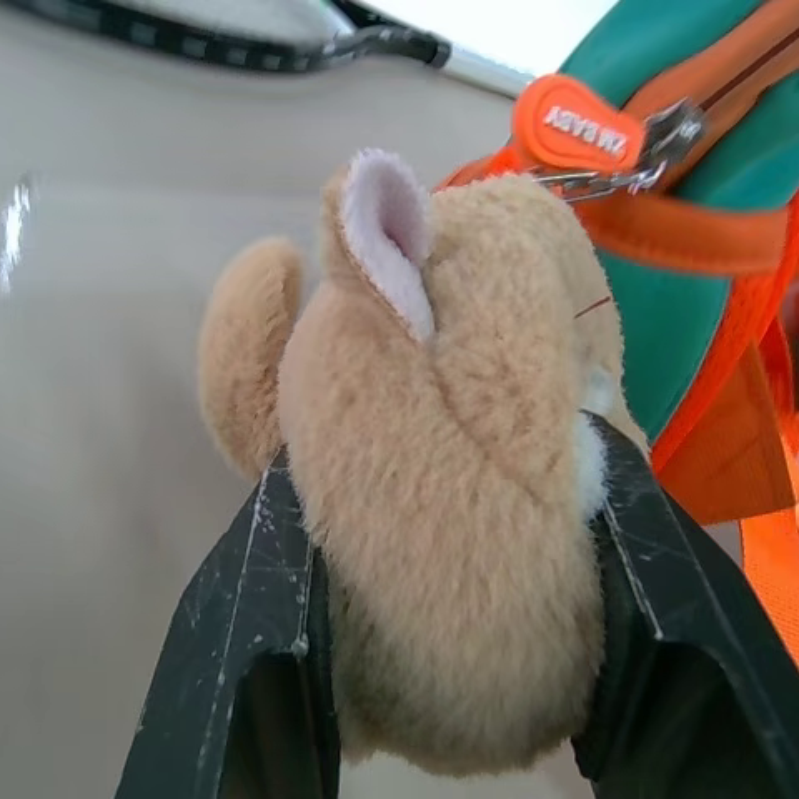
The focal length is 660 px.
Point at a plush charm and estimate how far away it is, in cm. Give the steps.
Position in the image: (426, 392)
Edges: (334, 178), (567, 736)
Apparent span = √((567 − 334)² + (736 − 178)²) = 605 px
Real span ≈ 6.3 cm
Depth = focal length × real span / apparent span = 660 × 6.3 / 605 = 6.9 cm
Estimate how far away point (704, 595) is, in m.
0.061
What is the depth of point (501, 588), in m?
0.064
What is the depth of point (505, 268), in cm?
7.7
